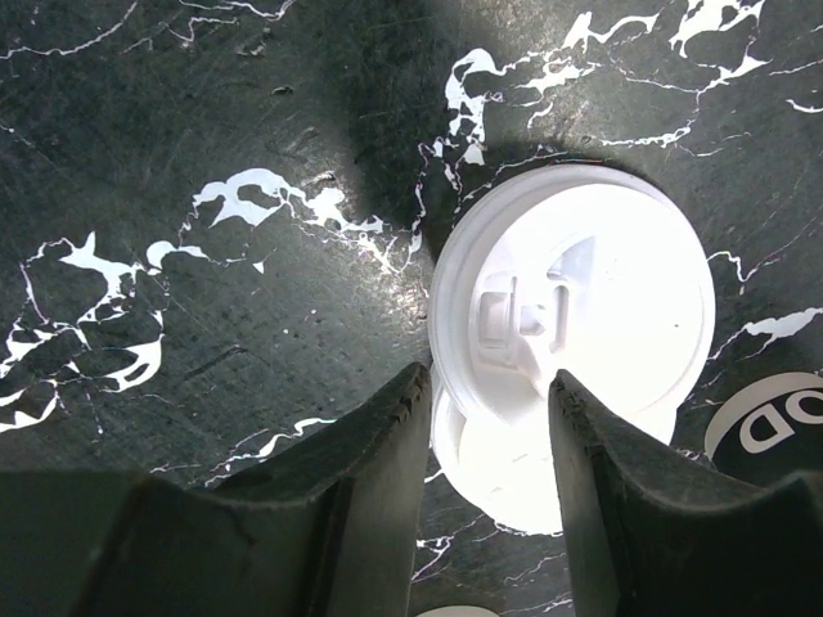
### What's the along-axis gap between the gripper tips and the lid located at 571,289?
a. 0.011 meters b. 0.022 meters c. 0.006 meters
b

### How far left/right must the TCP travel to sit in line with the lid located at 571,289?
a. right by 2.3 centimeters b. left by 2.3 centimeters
a

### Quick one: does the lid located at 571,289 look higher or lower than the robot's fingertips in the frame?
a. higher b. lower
a

